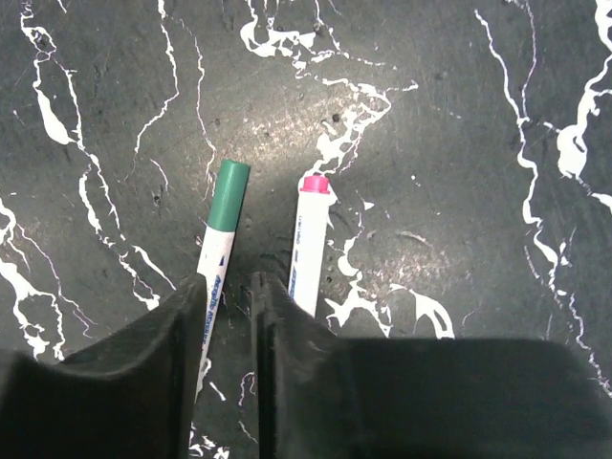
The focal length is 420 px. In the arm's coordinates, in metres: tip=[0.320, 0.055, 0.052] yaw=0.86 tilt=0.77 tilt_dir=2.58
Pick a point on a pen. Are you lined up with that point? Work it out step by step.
Pen: at (314, 193)
Where the gripper would land, going straight down: (243, 261)
Gap right in the image ≈ 0.031 m
Gap up in the image ≈ 0.030 m
Image right, in the arm's axes = (cos(yaw), sin(yaw)) = (cos(0.86), sin(0.86)) = (0.652, 0.758)
Image up, in the arm's axes = (-sin(yaw), cos(yaw)) = (-0.758, 0.652)
Move = gap right · image right + gap up · image up = 0.031 · (0.652, 0.758) + 0.030 · (-0.758, 0.652) = (-0.003, 0.043) m
Goal = tip + move = (0.320, 0.055) + (-0.003, 0.043) = (0.317, 0.098) m
Length of the move = √((-0.003)² + 0.043²) = 0.043 m
Lined up (within 0.02 m)? 0.043 ≥ 0.02, so no
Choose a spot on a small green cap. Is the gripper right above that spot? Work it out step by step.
Small green cap: at (234, 171)
Where the gripper would land, going straight down: (243, 261)
Gap right in the image ≈ -0.003 m
Gap up in the image ≈ 0.040 m
Image right, in the arm's axes = (cos(yaw), sin(yaw)) = (cos(0.86), sin(0.86)) = (0.652, 0.758)
Image up, in the arm's axes = (-sin(yaw), cos(yaw)) = (-0.758, 0.652)
Move = gap right · image right + gap up · image up = -0.003 · (0.652, 0.758) + 0.040 · (-0.758, 0.652) = (-0.032, 0.024) m
Goal = tip + move = (0.320, 0.055) + (-0.032, 0.024) = (0.288, 0.079) m
Length of the move = √((-0.032)² + 0.024²) = 0.040 m
Lined up (within 0.02 m)? 0.040 ≥ 0.02, so no
